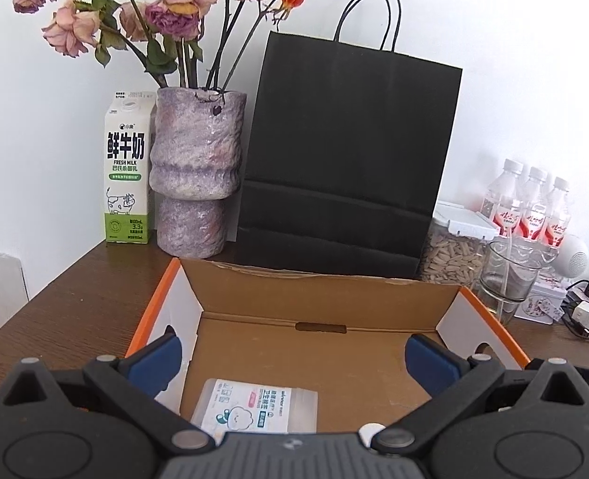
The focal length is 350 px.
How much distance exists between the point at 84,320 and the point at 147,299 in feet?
0.279

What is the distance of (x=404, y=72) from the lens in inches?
15.37

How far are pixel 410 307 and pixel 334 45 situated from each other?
1.099ft

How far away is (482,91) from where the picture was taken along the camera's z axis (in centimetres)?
48.0

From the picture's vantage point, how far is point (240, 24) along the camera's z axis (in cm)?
46.4

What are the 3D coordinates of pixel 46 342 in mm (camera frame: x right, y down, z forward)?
(-254, 103, 282)

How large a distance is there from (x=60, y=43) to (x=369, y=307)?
0.469 metres

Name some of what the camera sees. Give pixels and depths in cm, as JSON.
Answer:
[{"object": "open cardboard box", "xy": [321, 307], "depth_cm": 38.0}]

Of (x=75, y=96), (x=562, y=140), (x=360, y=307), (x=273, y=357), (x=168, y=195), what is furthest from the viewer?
(x=75, y=96)

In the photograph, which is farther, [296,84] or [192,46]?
[296,84]

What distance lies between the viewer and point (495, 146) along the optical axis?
1.674 ft

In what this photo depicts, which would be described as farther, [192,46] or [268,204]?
[268,204]

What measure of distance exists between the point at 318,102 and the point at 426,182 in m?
0.171

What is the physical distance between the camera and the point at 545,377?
0.071m

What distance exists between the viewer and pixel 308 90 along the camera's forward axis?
0.412 m

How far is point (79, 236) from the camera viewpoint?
0.627 metres

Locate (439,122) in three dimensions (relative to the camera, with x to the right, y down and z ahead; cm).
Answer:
(18.2, -14.8, 39.7)

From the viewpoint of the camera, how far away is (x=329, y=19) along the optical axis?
45.9cm
